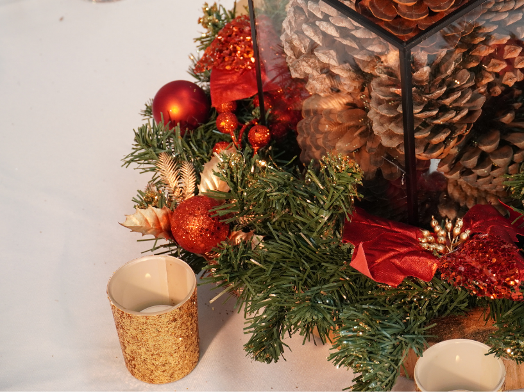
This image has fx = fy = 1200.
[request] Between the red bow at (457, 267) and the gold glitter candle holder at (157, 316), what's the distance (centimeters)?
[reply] ~18.7 centimeters
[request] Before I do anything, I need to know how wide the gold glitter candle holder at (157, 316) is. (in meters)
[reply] ~0.053 meters
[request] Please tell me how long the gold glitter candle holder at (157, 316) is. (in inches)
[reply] ~3.2 inches
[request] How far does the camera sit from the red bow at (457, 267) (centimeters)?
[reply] ~73.5 centimeters
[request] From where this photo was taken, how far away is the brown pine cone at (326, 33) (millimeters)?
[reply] ~731 millimeters
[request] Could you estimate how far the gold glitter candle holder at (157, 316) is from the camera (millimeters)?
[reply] ~736 millimeters
